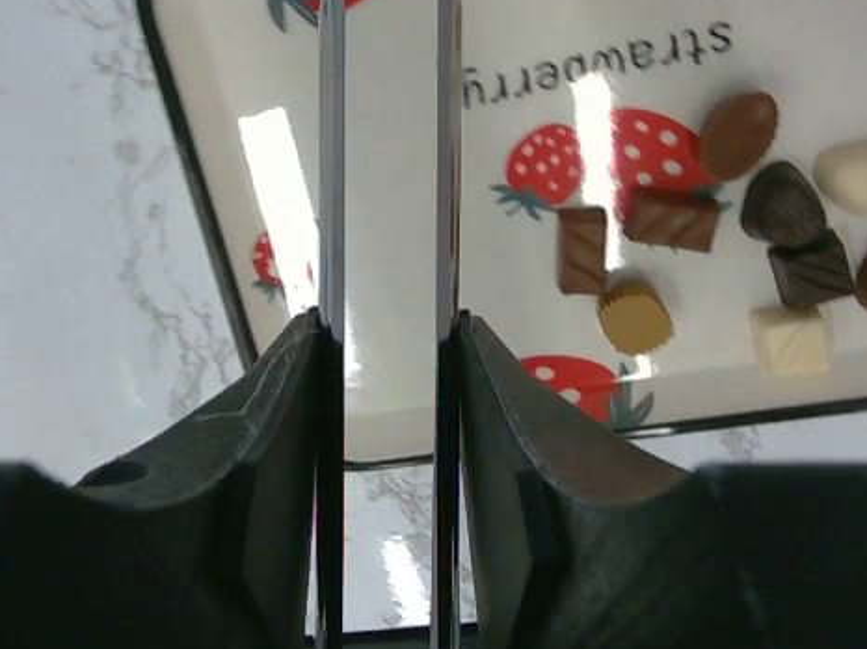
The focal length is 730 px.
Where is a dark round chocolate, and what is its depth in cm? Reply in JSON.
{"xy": [739, 131], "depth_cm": 27.7}
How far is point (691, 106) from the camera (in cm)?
29.2
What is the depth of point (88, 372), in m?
0.378
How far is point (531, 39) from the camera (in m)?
0.295
